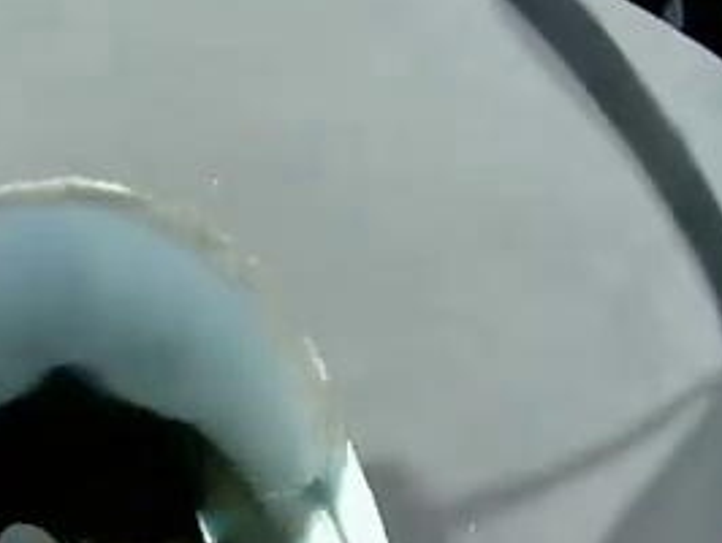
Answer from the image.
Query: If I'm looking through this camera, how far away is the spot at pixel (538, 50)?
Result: 31.0 cm
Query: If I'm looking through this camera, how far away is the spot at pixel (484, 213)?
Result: 22.7 cm
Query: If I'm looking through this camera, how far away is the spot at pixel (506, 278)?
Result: 22.0 cm
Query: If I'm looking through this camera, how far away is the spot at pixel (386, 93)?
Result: 22.8 cm
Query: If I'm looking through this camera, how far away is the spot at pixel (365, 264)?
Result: 18.9 cm
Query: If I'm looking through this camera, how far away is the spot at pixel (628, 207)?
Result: 28.9 cm
